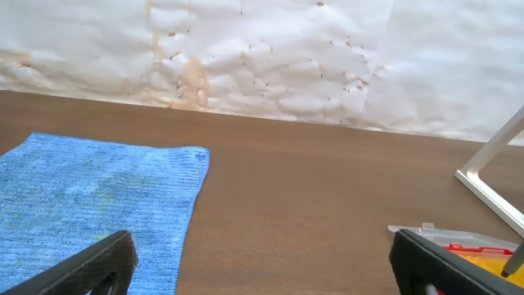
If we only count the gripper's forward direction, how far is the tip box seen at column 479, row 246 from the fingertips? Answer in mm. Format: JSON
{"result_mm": 198}
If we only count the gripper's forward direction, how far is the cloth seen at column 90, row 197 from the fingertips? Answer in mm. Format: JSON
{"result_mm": 187}
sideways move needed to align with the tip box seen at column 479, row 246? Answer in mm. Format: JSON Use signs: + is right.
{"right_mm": 278}
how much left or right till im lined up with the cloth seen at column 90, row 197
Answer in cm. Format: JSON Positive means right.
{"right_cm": -22.3}
